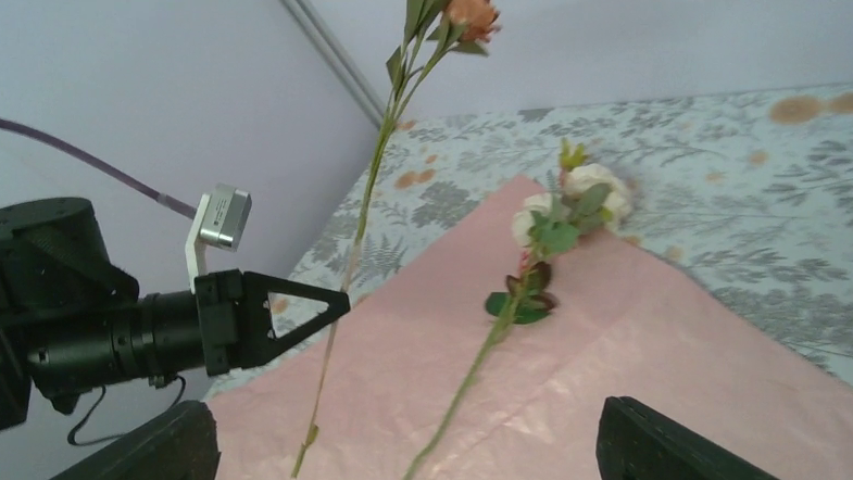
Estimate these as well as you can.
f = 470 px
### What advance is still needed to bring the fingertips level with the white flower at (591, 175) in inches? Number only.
15.9

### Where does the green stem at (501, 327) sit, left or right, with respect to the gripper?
right

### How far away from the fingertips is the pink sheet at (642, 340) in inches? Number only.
14.9

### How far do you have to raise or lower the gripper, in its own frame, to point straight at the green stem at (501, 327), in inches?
down 7.9

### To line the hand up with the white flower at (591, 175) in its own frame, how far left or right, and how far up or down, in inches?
right 7.2, down 2.2

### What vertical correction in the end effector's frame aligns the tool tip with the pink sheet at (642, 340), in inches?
down 6.7

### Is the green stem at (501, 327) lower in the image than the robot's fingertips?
no

